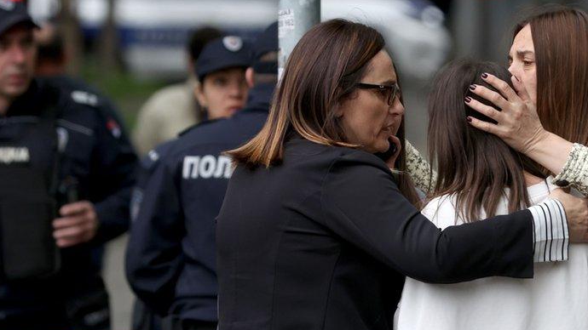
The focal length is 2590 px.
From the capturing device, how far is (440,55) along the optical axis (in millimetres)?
38734

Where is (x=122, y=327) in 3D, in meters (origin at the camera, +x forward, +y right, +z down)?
(18.33, -1.21, 1.15)

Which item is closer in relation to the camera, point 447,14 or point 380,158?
point 380,158

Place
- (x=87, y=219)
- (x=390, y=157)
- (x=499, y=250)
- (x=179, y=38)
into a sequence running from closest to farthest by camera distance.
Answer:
(x=499, y=250) < (x=390, y=157) < (x=87, y=219) < (x=179, y=38)

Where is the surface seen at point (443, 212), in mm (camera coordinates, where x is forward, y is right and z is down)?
(6532, 376, 119)

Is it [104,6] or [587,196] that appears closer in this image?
[587,196]

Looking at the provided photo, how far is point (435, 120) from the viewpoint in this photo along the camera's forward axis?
22.1ft

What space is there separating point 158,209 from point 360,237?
348 cm

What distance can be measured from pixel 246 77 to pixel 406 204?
4.40 m

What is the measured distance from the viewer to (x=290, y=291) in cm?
647

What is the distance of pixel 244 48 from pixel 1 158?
1.25 meters

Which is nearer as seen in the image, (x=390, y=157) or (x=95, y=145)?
(x=390, y=157)

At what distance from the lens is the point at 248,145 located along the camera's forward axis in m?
6.74

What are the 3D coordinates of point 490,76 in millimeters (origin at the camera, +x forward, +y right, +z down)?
(6530, 494, -224)

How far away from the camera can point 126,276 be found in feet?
32.9

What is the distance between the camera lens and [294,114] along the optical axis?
6.61 meters

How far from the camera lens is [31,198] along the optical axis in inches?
426

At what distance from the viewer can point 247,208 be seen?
664 centimetres

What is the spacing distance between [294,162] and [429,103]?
1.64 feet

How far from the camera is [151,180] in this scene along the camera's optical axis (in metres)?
9.91

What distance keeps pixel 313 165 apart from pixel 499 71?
60 cm

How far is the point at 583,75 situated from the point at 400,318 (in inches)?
36.1

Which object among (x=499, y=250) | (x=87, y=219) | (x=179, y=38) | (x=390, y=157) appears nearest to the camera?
(x=499, y=250)
